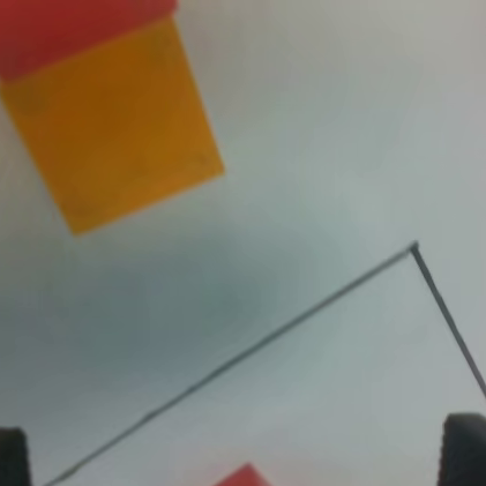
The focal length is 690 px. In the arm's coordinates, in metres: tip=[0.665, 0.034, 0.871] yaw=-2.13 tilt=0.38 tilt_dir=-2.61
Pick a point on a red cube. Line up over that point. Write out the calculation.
Red cube: pixel (64, 29)
Where the gripper would land: (92, 204)
Offset right in the image ≈ -0.007 m
Offset up in the image ≈ 0.057 m
Image right, in the arm's axes = (cos(yaw), sin(yaw)) = (cos(-2.13), sin(-2.13)) = (-0.531, -0.848)
Image up, in the arm's axes = (-sin(yaw), cos(yaw)) = (0.848, -0.531)
Move = offset right × image right + offset up × image up = -0.007 × (-0.531, -0.848) + 0.057 × (0.848, -0.531) = (0.052, -0.024) m
Target = tip + move = (0.665, 0.034) + (0.052, -0.024) = (0.717, 0.010) m
Distance to move = √(0.052² + (-0.024)²) = 0.057 m
Lined up before moving (within 0.02 m)? 0.057 ≥ 0.02, so no
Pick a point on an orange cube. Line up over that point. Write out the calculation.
Orange cube: pixel (110, 126)
Where the gripper would land: (92, 204)
Offset right in the image ≈ 0.000 m
Offset up in the image ≈ 0.036 m
Image right, in the arm's axes = (cos(yaw), sin(yaw)) = (cos(-2.13), sin(-2.13)) = (-0.531, -0.848)
Image up, in the arm's axes = (-sin(yaw), cos(yaw)) = (0.848, -0.531)
Move = offset right × image right + offset up × image up = 0.000 × (-0.531, -0.848) + 0.036 × (0.848, -0.531) = (0.031, -0.019) m
Target = tip + move = (0.665, 0.034) + (0.031, -0.019) = (0.696, 0.015) m
Distance to move = √(0.031² + (-0.019)²) = 0.036 m
Lined up before moving (within 0.02 m)? 0.036 ≥ 0.02, so no
